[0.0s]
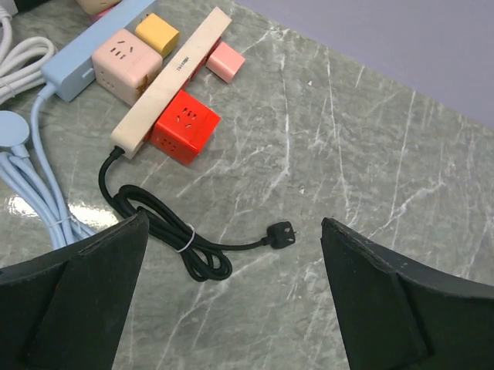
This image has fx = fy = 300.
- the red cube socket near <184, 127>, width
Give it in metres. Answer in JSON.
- {"result_m": 0.060}
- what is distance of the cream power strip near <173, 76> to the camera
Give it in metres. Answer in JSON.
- {"result_m": 0.363}
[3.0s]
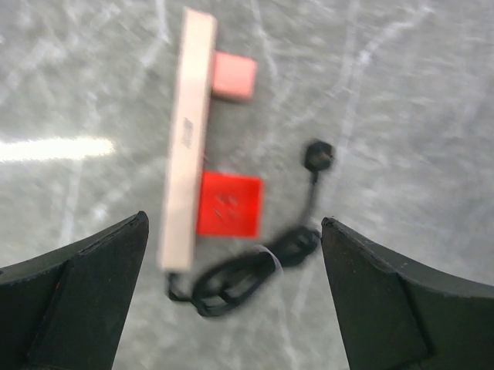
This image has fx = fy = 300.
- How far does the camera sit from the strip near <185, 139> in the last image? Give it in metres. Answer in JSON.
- {"result_m": 0.278}
